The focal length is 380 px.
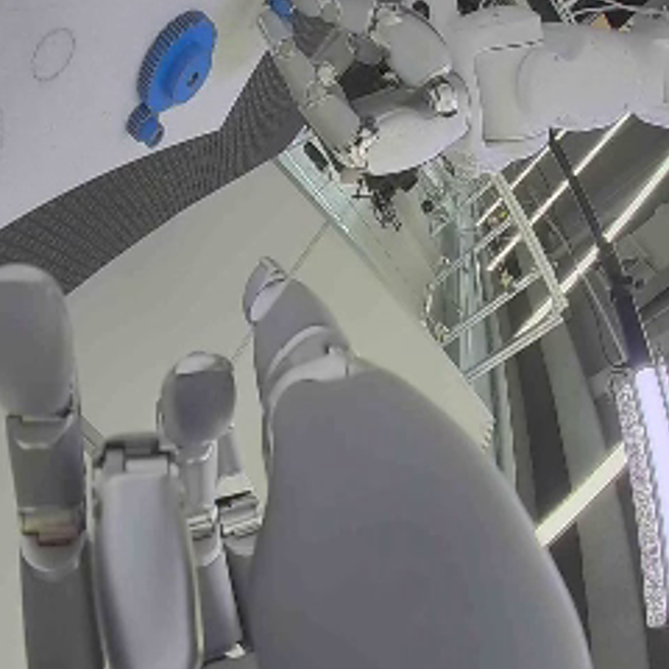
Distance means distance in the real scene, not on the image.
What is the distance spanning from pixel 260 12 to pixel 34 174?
18.8 centimetres

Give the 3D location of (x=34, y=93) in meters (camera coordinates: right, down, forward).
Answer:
(-0.136, -0.098, 0.133)

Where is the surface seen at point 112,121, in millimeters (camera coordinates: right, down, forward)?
(-135, -114, 203)

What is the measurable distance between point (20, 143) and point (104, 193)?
117 mm

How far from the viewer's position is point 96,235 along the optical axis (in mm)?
285

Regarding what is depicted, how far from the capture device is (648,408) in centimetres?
54.6

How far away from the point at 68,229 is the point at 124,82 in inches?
4.28

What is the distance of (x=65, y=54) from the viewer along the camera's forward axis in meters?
0.14

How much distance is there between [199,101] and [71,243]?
0.14 m

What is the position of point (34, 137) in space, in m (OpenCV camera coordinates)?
(-0.150, -0.089, 0.151)

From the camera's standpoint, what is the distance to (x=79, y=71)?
0.496ft

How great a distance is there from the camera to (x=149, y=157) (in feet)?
0.93

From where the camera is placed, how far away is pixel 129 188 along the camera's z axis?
0.948 feet

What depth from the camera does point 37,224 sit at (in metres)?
0.20

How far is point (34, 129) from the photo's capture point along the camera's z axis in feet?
0.48

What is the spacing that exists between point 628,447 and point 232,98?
73.5 centimetres

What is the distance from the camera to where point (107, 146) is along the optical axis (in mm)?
216

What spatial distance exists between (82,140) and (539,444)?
305.4 cm
